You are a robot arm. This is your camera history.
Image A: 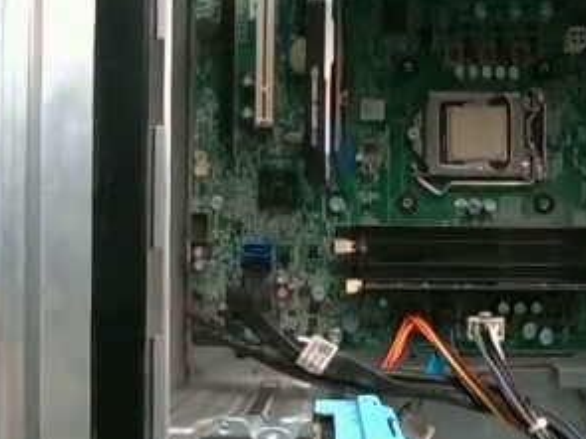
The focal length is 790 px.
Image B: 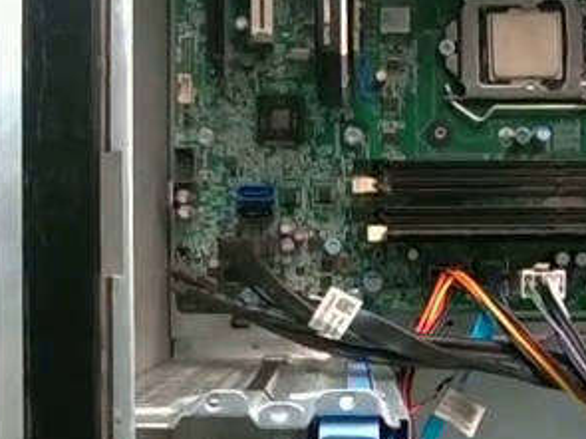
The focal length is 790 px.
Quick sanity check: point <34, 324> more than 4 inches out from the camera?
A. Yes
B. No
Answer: A
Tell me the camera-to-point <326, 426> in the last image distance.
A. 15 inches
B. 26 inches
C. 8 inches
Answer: C
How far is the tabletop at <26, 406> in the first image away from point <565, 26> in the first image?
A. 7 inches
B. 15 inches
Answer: B
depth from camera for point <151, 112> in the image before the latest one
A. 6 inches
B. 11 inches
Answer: B
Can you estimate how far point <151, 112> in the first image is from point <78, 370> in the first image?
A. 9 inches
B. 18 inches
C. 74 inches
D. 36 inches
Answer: A
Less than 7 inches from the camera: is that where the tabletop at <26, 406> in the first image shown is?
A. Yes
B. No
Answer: B
